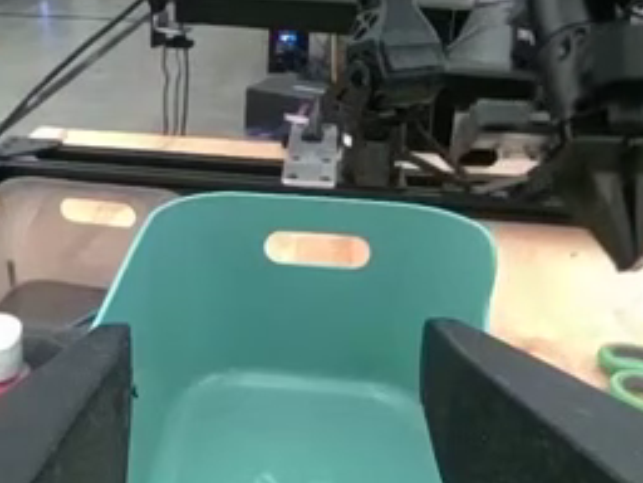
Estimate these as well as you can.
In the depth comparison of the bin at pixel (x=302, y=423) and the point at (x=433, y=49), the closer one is the bin at pixel (x=302, y=423).
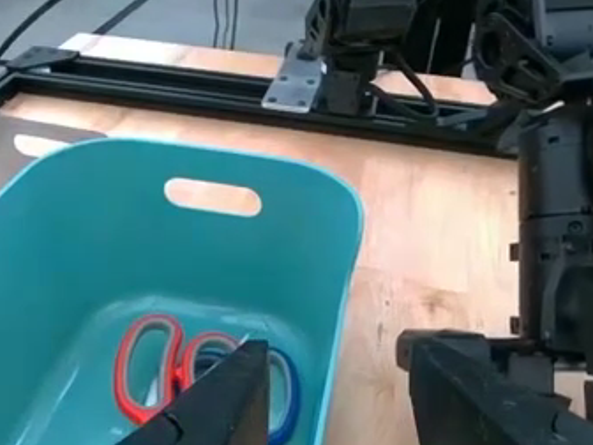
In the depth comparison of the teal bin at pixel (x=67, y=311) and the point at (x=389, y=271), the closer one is the teal bin at pixel (x=67, y=311).
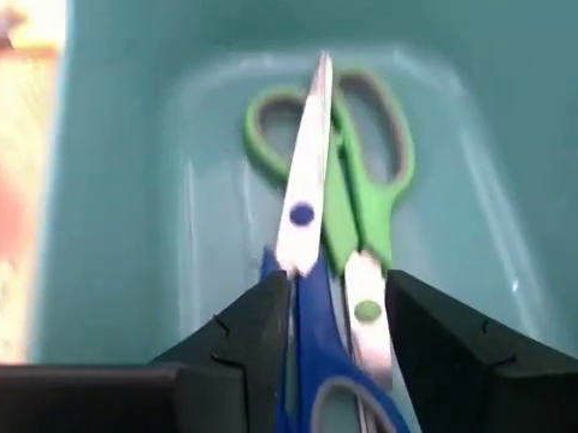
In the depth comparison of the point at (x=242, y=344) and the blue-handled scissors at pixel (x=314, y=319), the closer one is the point at (x=242, y=344).
